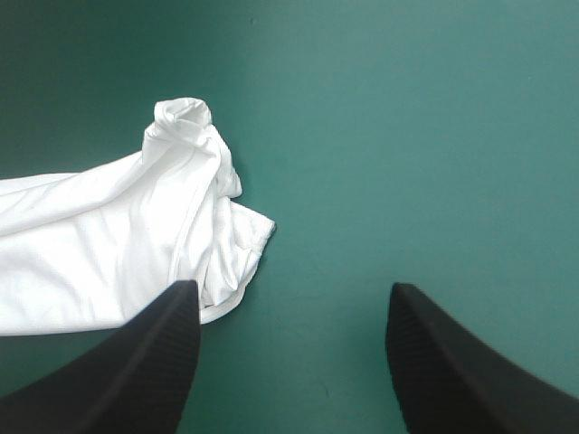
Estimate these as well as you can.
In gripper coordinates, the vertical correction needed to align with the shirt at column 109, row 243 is 100 mm down.
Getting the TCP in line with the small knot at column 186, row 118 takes 81 mm to the left and 6 mm up.
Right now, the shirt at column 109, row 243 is 303 mm from the gripper tips.
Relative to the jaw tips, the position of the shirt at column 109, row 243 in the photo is higher.
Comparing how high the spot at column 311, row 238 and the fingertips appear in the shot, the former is higher.
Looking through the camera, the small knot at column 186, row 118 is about 349 mm away.
